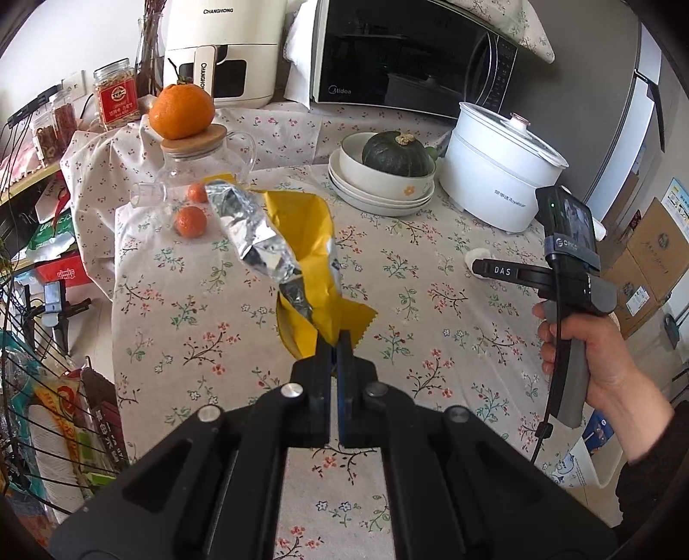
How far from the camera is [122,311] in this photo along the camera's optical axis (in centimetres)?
22.5

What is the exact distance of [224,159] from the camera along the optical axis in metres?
0.29

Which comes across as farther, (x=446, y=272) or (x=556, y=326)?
(x=446, y=272)

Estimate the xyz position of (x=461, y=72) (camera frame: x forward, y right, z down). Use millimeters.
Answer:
(385, 266, -412)

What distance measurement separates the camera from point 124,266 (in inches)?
10.39

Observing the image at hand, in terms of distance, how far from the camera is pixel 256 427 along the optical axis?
6.2 cm

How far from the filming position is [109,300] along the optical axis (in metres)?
0.53

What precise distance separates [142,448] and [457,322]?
349 millimetres

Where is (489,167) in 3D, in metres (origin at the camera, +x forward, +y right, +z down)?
(0.345, 0.248, -0.164)

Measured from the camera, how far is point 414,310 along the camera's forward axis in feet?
0.93

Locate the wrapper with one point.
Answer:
(297, 263)

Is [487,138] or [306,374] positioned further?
[487,138]

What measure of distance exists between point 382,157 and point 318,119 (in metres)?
0.18

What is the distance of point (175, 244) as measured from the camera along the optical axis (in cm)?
29.8

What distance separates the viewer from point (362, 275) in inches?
12.13

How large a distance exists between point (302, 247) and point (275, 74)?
50.0 cm

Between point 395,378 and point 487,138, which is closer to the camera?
point 395,378

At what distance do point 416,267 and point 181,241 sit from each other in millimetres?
306
